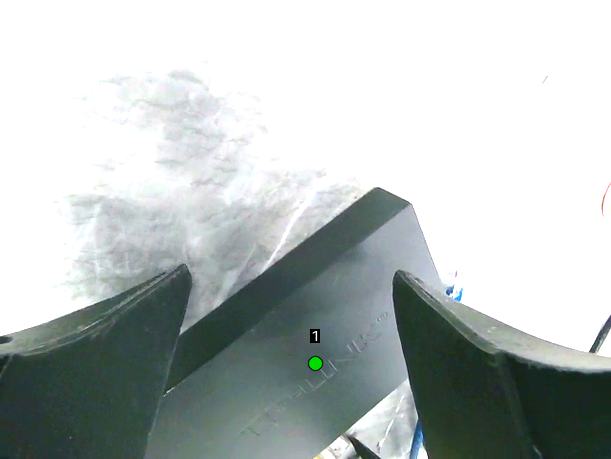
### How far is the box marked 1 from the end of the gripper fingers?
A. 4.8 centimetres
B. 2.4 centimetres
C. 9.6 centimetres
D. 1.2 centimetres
A

